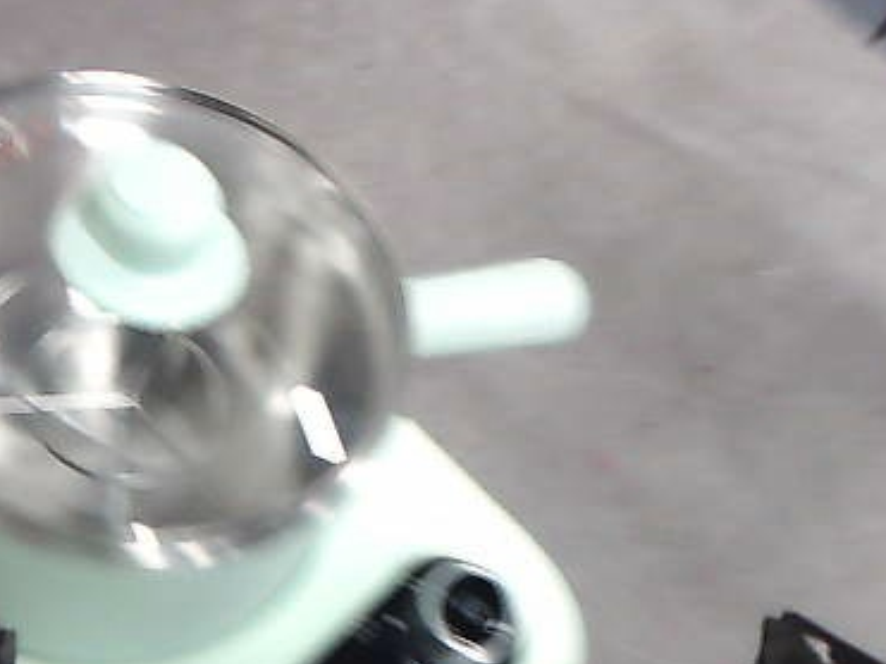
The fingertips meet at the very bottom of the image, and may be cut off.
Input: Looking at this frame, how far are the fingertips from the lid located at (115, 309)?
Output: 0.173 metres away.
